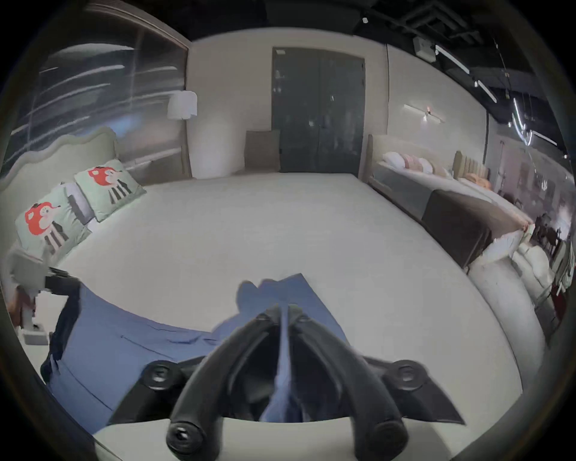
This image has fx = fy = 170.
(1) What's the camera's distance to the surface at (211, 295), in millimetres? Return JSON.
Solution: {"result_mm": 269}
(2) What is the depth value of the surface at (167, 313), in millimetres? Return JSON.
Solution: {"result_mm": 223}
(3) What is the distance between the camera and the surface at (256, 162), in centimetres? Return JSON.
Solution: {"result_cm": 164.6}
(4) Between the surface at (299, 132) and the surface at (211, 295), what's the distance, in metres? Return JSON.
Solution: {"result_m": 2.594}
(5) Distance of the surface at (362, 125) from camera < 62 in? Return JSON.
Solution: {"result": false}
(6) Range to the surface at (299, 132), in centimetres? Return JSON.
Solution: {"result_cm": 228.8}
